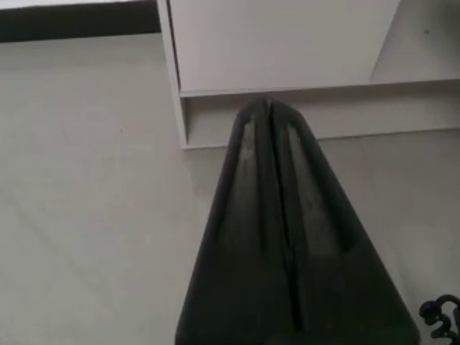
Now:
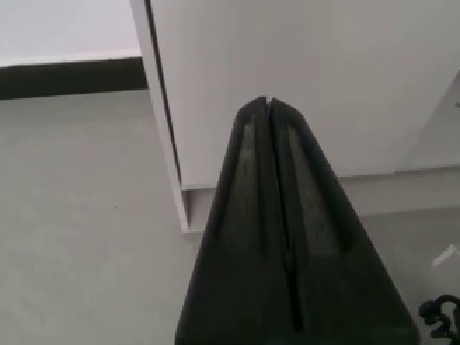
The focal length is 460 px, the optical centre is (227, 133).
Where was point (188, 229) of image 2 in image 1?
[187, 145]
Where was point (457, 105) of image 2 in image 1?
[423, 30]
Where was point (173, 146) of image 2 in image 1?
[174, 48]
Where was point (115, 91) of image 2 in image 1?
[121, 34]
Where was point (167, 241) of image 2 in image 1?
[169, 156]
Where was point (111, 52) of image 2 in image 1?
out of view
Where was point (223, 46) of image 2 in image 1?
out of view
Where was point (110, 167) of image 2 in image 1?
[117, 96]
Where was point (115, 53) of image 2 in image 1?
out of view
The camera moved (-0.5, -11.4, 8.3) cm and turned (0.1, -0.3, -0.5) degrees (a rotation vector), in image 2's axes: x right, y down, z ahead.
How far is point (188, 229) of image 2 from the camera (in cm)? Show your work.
Same point in image 1: (187, 145)
Lens distortion: small
With the camera's turn undone = (187, 145) rotated by (-0.1, 0.3, 0.5) degrees = (189, 145)
Parallax in y = 145 - 229 = -84 px
Pixels from centre = 145 - 133 = 12 px
Depth = (focal length * move down - pixels from centre * move ahead) / parallax = (460 * (-11.4) - 12 * 8.3) / (-84) = (-5244 - 99.6) / (-84) = -5343.6 / (-84) = 63.6 cm
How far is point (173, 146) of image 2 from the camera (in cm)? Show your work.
Same point in image 1: (174, 48)
Lens distortion: small
With the camera's turn undone = (174, 48) rotated by (-0.1, 0.3, 0.5) degrees = (177, 48)
Parallax in y = 48 - 146 = -98 px
Pixels from centre = 48 - 133 = -85 px
Depth = (focal length * move down - pixels from centre * move ahead) / parallax = (460 * (-11.4) - (-85) * 8.3) / (-98) = (-5244 - (-705.5)) / (-98) = -4538.5 / (-98) = 46.3 cm
